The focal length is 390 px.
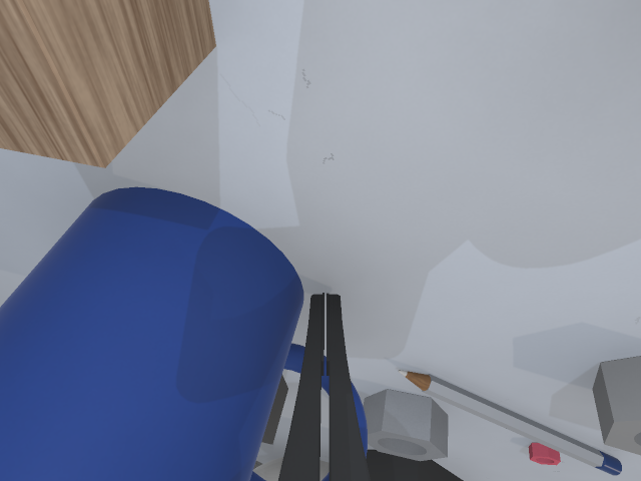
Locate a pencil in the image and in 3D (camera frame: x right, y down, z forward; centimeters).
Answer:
(513,422), at (8.8, 8.3, 18.0)

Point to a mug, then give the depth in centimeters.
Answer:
(148, 346), 9.4 centimeters

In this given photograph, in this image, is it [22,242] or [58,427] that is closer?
[58,427]

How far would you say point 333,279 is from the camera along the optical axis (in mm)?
138

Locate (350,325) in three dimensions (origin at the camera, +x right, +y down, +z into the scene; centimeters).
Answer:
(1.2, 3.4, 16.0)

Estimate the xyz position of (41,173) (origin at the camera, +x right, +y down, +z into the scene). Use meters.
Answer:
(-0.093, -0.022, 0.131)

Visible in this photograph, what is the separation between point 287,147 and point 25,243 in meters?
0.142

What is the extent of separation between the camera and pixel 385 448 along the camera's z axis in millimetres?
208

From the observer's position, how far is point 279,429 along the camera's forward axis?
310 millimetres

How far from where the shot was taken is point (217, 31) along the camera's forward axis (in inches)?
3.19

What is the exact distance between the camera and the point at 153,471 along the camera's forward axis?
0.084m

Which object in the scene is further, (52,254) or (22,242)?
(22,242)

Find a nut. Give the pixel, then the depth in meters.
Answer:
(407,424), 0.188 meters

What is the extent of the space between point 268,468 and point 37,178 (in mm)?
311

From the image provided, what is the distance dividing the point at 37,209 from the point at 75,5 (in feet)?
0.424

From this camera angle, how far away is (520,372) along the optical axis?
0.514 ft

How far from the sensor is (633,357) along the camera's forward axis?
13.1 cm

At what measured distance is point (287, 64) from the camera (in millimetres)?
83

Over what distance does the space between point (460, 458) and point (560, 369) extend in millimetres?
146
